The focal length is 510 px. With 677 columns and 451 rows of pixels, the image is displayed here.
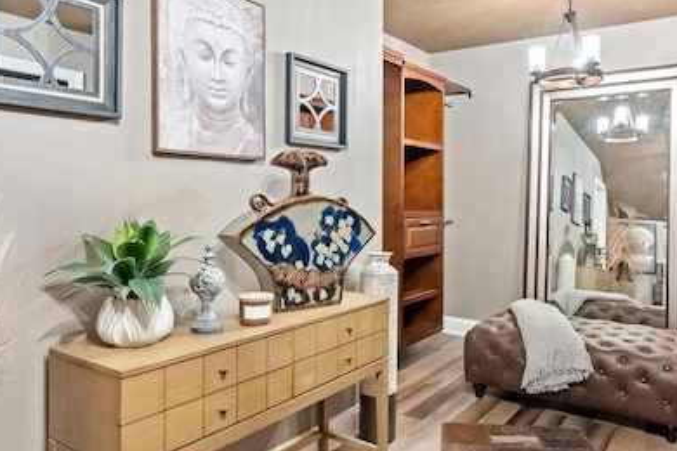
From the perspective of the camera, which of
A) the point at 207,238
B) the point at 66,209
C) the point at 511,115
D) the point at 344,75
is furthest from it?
the point at 511,115

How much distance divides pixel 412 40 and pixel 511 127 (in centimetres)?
113

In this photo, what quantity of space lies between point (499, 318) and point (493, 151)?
1730 mm

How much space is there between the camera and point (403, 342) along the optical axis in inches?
146

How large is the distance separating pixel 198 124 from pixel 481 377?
85.0 inches

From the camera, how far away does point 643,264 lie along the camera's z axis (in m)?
3.39

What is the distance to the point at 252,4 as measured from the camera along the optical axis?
209 cm

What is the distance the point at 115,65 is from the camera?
1.69 metres

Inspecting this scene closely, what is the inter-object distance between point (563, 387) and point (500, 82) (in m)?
2.67

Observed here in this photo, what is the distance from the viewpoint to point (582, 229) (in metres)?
3.66

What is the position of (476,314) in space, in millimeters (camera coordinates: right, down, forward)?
(1255, 805, 4419)

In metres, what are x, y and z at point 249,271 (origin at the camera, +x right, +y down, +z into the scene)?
(-0.36, 0.19, 2.18)

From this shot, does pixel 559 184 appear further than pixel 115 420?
Yes

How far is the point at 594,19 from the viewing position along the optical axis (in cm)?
354

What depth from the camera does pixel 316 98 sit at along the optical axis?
241 centimetres

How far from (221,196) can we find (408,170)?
2.17 m

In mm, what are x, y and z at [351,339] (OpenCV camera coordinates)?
(63, 463, 2069)

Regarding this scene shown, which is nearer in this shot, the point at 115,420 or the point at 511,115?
the point at 115,420

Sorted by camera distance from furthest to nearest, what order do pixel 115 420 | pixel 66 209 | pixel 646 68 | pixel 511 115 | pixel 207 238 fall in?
pixel 511 115 > pixel 646 68 > pixel 207 238 > pixel 66 209 > pixel 115 420

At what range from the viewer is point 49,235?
1596 mm

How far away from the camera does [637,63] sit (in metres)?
3.55

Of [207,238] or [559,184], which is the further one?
[559,184]

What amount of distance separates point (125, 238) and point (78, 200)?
0.25 meters
